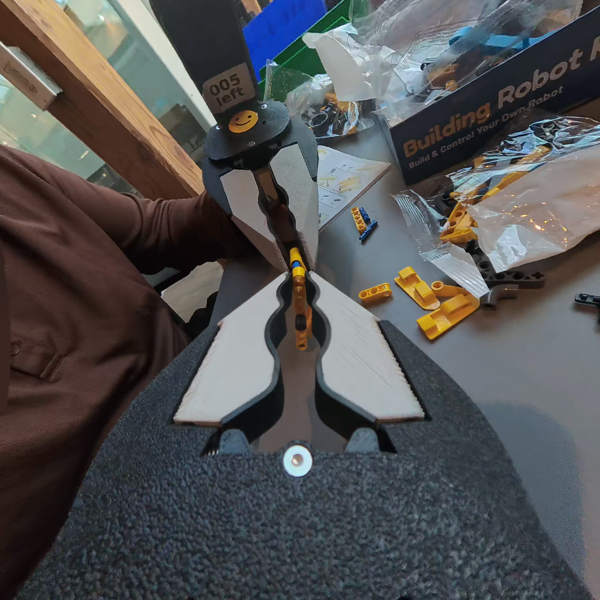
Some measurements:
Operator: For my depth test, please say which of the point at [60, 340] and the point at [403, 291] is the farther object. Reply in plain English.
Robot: The point at [60, 340], it's more distant.
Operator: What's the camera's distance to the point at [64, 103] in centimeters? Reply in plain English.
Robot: Its depth is about 72.5 cm.
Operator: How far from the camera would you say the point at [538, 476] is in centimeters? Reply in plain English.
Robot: 10.3 cm, roughly.
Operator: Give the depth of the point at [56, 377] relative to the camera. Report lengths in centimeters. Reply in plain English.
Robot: About 23.9 cm from the camera.
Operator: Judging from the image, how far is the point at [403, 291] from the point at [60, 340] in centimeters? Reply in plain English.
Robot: Roughly 32.8 cm.
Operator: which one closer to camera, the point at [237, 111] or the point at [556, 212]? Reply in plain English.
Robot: That's the point at [556, 212].
